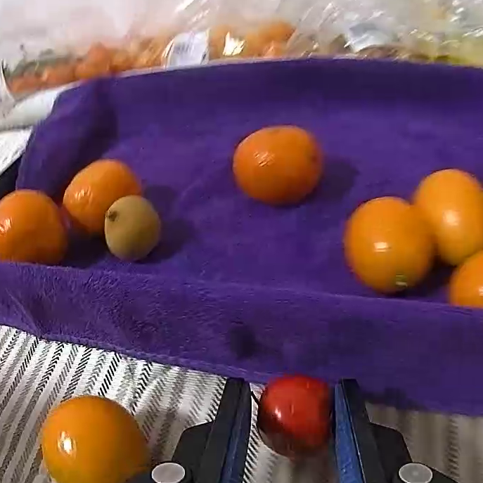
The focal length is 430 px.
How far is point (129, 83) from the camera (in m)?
0.29
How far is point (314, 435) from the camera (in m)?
0.11
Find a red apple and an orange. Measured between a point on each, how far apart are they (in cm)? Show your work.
Red apple: pixel (292, 420), depth ~ 11.0 cm
Orange: pixel (93, 446), depth ~ 10.9 cm
Gap in the image plane ~ 5.8 cm
Depth gap = 11.0 - 10.9 = 0.1 cm
Distance = sqrt(gap in the image plane**2 + depth gap**2) = sqrt(5.8**2 + 0.1**2) = 5.8 cm
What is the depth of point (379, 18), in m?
0.28
